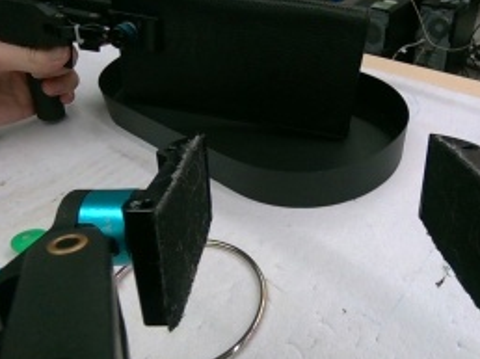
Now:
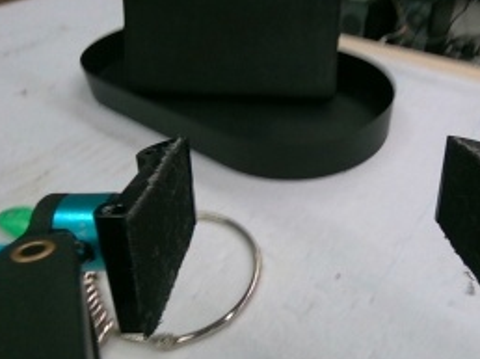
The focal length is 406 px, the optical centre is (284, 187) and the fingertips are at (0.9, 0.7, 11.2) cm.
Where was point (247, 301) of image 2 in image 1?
[252, 334]
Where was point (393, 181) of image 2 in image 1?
[404, 210]
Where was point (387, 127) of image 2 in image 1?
[400, 152]
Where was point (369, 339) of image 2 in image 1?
out of view
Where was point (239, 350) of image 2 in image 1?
out of view
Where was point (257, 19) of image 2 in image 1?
[277, 38]
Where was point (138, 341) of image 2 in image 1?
out of view
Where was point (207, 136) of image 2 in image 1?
[218, 159]
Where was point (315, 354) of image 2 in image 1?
out of view
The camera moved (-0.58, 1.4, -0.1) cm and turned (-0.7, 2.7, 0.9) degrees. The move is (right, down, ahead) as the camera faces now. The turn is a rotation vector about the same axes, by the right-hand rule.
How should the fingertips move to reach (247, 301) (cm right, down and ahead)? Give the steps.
In image 1: (252, 334)
Lens distortion: small
Corrected for the turn = (252, 334) rotated by (0.7, -2.7, -0.9) degrees = (235, 330)
Disparity in y = 330 - 301 = 29 px
Pixels from centre = 330 - 187 = 143 px
Depth = (focal length * move down - pixels from centre * move ahead) / disparity = (406 * 1.4 - 143 * (-0.1)) / 29 = (568.4 - (-14.3)) / 29 = 582.7 / 29 = 20.1 cm
Right of the camera = (x - centre x) * depth / focal length = (247 - 284) * 20.1 / 406 = -1.8 cm
Down from the camera = (y - centre y) * depth / focal length = (301 - 187) * 20.1 / 406 = 5.6 cm
Offset = (right, down, depth) - fingertips = (-1.8, 5.6, 20.1) - (0.9, 0.7, 11.2) = (-2.7, 4.9, 8.9) cm
Would the fingertips close on that exact spot? no
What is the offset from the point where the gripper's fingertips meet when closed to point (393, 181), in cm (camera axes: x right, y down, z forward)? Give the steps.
In image 1: (404, 210)
Lens distortion: small
Corrected for the turn = (404, 210) rotated by (0.7, -2.7, -0.9) degrees = (384, 203)
Disparity in y = 203 - 181 = 22 px
Pixels from centre = 203 - 187 = 16 px
Depth = (focal length * move down - pixels from centre * move ahead) / disparity = (406 * 1.4 - 16 * (-0.1)) / 22 = (568.4 - (-1.6)) / 22 = 570 / 22 = 25.9 cm
Right of the camera = (x - centre x) * depth / focal length = (393 - 284) * 25.9 / 406 = 7.0 cm
Down from the camera = (y - centre y) * depth / focal length = (181 - 187) * 25.9 / 406 = -0.4 cm
Offset = (right, down, depth) - fingertips = (7.0, -0.4, 25.9) - (0.9, 0.7, 11.2) = (6.1, -1.1, 14.7) cm
Would the fingertips close on that exact spot? no
